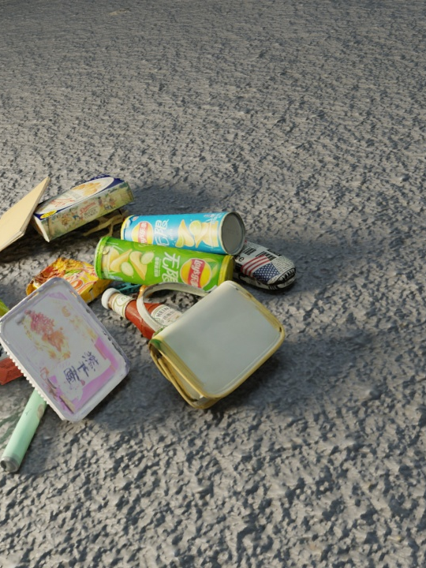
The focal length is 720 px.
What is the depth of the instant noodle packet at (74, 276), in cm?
122.5
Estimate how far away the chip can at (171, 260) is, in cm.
114.7
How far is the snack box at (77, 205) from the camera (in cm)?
139.2
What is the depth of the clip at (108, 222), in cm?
137.9
